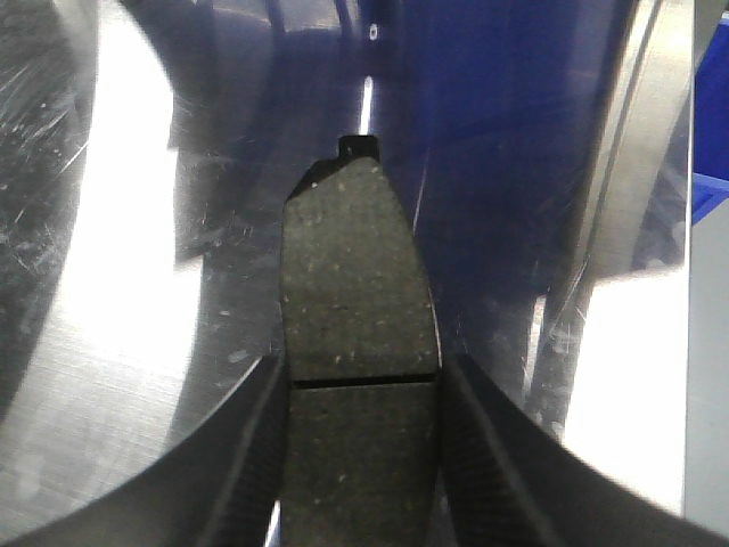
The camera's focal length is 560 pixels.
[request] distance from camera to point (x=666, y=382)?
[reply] Estimated at 10.3 inches.
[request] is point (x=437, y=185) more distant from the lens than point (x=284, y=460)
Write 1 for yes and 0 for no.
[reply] 1
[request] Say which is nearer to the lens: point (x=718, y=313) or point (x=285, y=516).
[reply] Point (x=285, y=516) is closer.
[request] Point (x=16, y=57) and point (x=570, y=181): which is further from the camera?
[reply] Point (x=16, y=57) is more distant.
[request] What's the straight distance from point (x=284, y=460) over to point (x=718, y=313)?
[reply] They're about 46.8 inches apart.
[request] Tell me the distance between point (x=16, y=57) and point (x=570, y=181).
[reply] Roughly 17.2 inches.
